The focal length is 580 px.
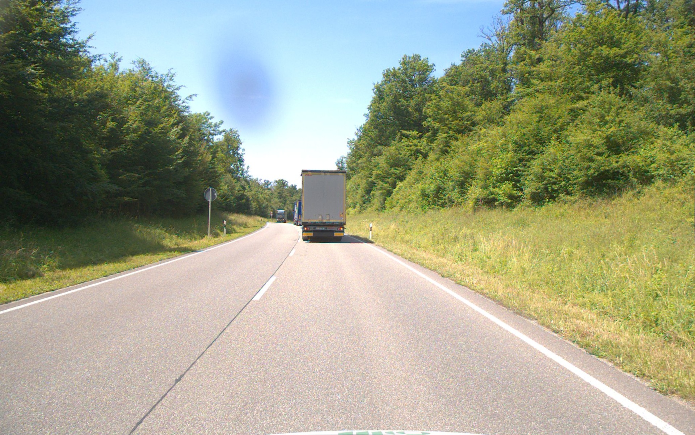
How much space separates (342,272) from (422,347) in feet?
30.7

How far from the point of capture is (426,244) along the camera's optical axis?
2840 cm

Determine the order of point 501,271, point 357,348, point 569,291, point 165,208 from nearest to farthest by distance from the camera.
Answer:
1. point 357,348
2. point 569,291
3. point 501,271
4. point 165,208

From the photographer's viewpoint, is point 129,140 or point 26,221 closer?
point 26,221

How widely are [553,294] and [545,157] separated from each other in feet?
60.1

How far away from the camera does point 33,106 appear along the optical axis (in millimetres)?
21364

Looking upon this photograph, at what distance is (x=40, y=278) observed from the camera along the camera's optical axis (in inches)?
515

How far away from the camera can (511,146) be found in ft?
105

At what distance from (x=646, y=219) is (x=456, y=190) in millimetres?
26377

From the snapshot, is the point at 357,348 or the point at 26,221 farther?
the point at 26,221

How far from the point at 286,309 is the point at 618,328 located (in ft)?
16.5

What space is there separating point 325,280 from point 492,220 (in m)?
18.0

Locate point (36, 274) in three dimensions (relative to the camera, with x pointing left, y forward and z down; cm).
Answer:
(828, 1529, 150)

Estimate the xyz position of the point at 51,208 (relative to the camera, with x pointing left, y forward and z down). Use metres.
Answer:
(13.65, 26.47, -0.25)

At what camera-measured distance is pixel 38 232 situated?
23.4 metres

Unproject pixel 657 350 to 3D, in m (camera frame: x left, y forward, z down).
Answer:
(-3.56, 6.85, 1.52)

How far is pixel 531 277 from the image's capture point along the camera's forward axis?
14.2 m

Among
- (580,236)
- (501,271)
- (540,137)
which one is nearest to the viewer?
(501,271)

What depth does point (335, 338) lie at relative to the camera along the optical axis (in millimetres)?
7314

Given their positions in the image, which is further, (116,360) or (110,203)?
(110,203)

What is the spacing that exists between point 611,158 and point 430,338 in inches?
749

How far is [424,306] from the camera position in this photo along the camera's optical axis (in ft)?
33.2

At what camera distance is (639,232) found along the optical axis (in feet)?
53.7
